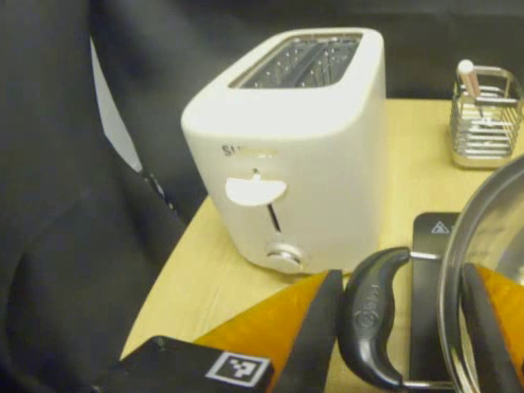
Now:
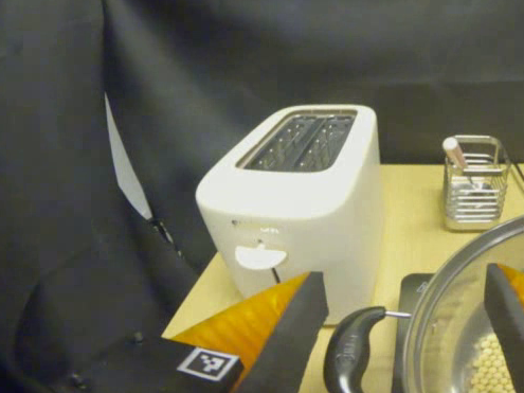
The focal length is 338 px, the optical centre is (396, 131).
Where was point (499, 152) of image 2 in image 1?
[510, 85]
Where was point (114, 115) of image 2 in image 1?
[101, 63]
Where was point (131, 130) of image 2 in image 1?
[119, 77]
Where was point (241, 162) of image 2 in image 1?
[235, 83]
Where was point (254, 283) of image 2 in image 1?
[248, 225]
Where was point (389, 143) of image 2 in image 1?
[394, 75]
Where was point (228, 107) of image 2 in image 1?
[221, 45]
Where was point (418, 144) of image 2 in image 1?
[425, 77]
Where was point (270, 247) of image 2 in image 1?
[266, 177]
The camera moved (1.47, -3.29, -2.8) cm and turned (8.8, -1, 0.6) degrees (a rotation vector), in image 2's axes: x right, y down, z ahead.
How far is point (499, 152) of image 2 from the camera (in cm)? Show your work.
Match in image 1: (510, 85)
Lens distortion: too large to triangulate
Estimated depth ≈ 47.2 cm
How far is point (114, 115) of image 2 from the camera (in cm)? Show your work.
Match in image 1: (101, 63)
Lens distortion: too large to triangulate
Estimated depth ≈ 51.6 cm
